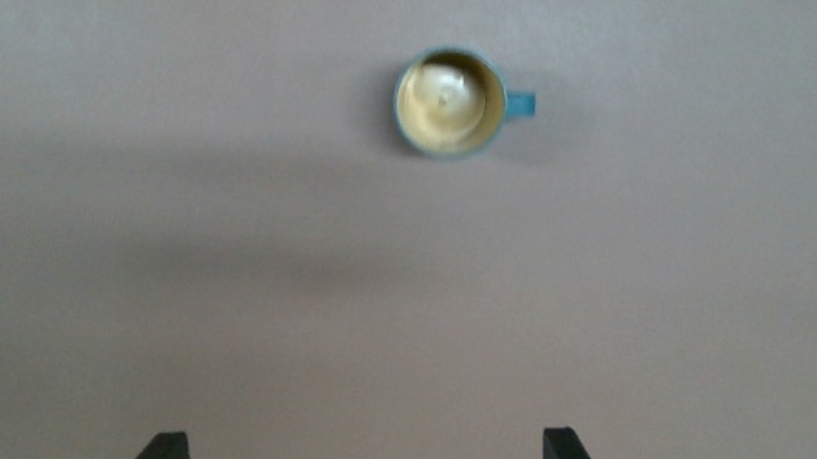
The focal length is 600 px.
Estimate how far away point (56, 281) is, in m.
0.567
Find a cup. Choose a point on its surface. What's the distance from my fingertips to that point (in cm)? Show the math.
Where the fingertips would meet: at (369, 438), depth ≈ 16.4 cm
Cup: at (455, 101), depth ≈ 52.5 cm
Ahead = object depth - fingertip depth = 52.5 - 16.4 = 36.1 cm
Right of the fingertips ≈ 5.1 cm
Down from the fingertips ≈ -16.3 cm
Distance = √(ahead² + right² + down²) = √(36.1² + 5.1² + (-16.3)²) = 39.9 cm
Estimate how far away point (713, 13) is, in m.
0.506
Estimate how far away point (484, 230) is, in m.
0.549
